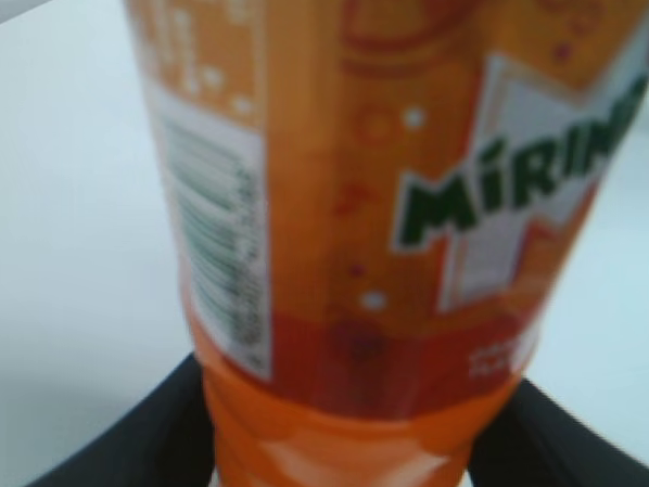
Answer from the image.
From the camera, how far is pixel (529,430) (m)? 0.085m
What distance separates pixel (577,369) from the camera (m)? 0.170m
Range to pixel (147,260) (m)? 0.202m
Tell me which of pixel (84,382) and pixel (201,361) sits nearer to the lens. Pixel (201,361)
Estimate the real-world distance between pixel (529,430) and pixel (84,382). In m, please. 0.132m
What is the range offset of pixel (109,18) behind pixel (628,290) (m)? 0.172m
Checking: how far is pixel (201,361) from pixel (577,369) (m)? 0.122m
